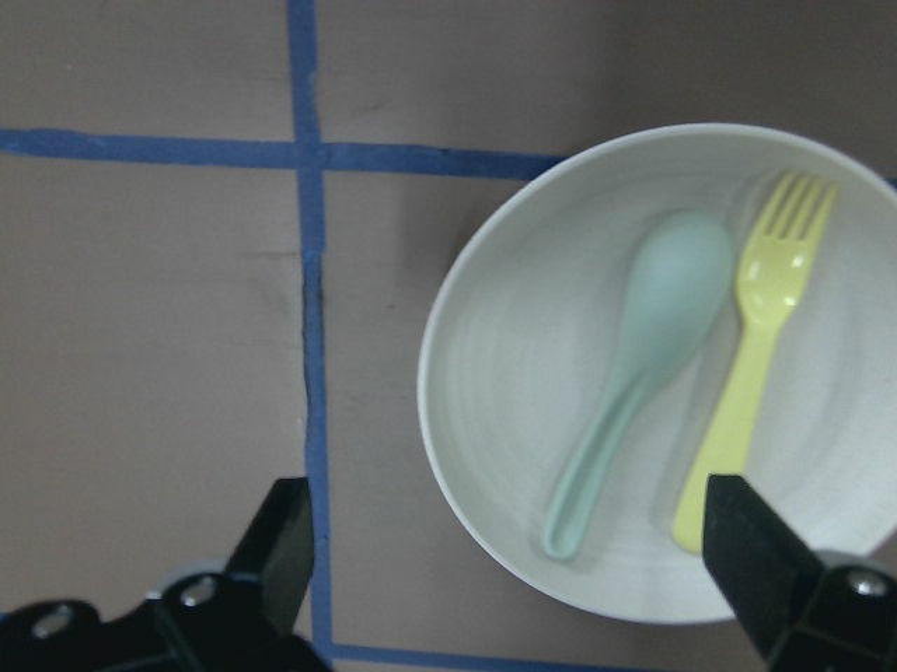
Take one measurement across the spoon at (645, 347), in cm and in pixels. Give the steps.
True span ≈ 15.3 cm
Edge pixels: (545, 549), (711, 216)
Span in pixels = √((711 − 545)² + (549 − 216)²) = 372 px
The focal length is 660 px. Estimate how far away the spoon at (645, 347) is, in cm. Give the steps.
Distance from the camera = focal length × true span / span in pixels = 660 × 15.3 / 372 = 27.1 cm
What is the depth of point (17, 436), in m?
0.289
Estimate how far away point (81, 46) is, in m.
0.233
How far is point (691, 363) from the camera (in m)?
0.266
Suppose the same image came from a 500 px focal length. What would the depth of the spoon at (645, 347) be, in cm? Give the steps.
Distance from the camera = focal length × true span / span in pixels = 500 × 15.3 / 372 = 20.6 cm
